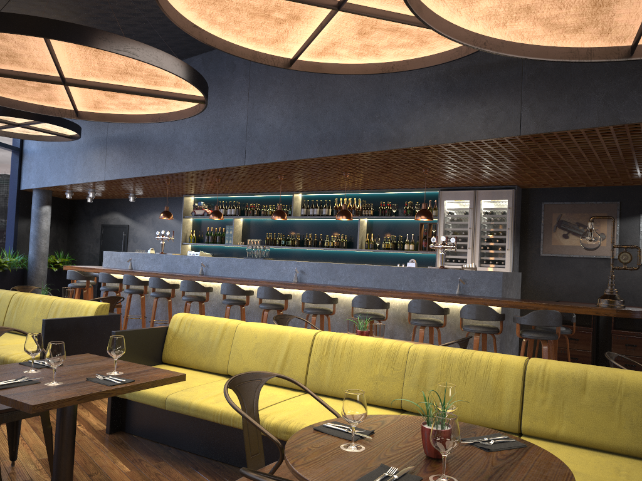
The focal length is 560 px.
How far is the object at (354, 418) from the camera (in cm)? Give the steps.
Endpoints: (355, 389), (353, 452)
Actual span ≈ 23.2 cm
Apparent span = √((355 - 353)² + (452 - 389)²) = 63 px
Depth = focal length × actual span / apparent span = 560 × 23.2 / 63 = 206.2 cm
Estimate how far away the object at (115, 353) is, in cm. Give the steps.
Endpoints: (116, 335), (115, 375)
Actual span ≈ 22.2 cm
Apparent span = √((116 - 115)² + (375 - 335)²) = 40 px
Depth = focal length × actual span / apparent span = 560 × 22.2 / 40 = 310.8 cm
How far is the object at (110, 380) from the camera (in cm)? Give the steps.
Endpoints: (88, 377), (129, 382)
Actual span ≈ 21.4 cm
Apparent span = √((129 - 88)² + (382 - 377)²) = 41 px
Depth = focal length × actual span / apparent span = 560 × 21.4 / 41 = 292.3 cm
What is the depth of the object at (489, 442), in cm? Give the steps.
Endpoints: (460, 440), (526, 446)
Actual span ≈ 25.7 cm
Apparent span = √((526 - 460)² + (446 - 440)²) = 66 px
Depth = focal length × actual span / apparent span = 560 × 25.7 / 66 = 218.1 cm
